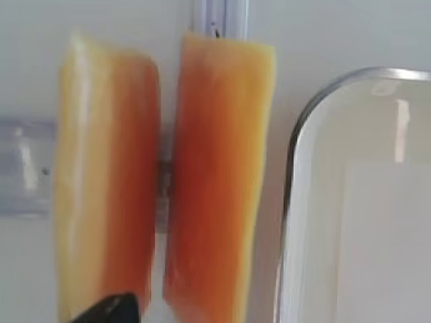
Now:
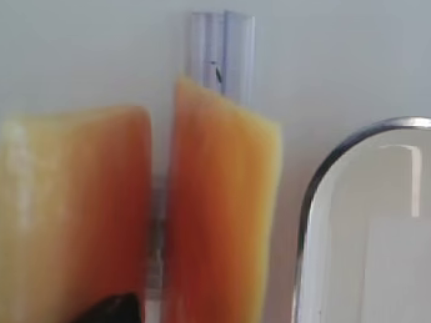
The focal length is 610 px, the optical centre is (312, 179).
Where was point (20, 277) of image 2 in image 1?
[82, 156]
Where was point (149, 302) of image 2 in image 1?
[157, 234]
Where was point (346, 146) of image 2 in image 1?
[328, 96]
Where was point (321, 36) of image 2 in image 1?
[306, 1]
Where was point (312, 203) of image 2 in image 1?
[299, 146]
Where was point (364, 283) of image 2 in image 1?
[343, 216]
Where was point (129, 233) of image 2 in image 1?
[146, 160]
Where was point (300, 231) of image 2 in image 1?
[289, 170]
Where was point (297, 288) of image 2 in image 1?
[287, 220]
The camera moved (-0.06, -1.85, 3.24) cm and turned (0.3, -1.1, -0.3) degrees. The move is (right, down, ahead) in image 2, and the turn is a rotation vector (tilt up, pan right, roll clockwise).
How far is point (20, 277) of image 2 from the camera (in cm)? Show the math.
In image 1: (82, 156)
Lens distortion: small
Without the rotation = (82, 156) rotated by (-0.3, 1.1, 0.3) degrees = (95, 158)
Disparity in y = 158 - 277 = -119 px
Pixels from centre = 158 - 179 = -21 px
Depth = (focal length * move down - pixels from centre * move ahead) / disparity = (610 * (-1.85) - (-21) * 3.24) / (-119) = (-1128.5 - (-68.04)) / (-119) = -1060.46 / (-119) = 8.9 cm
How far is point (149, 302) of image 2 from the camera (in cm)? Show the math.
In image 1: (157, 234)
Lens distortion: small
Without the rotation = (157, 234) rotated by (-0.3, 1.1, 0.3) degrees = (169, 236)
Disparity in y = 236 - 302 = -66 px
Pixels from centre = 236 - 179 = 57 px
Depth = (focal length * move down - pixels from centre * move ahead) / disparity = (610 * (-1.85) - 57 * 3.24) / (-66) = (-1128.5 - 184.68) / (-66) = -1313.18 / (-66) = 19.9 cm
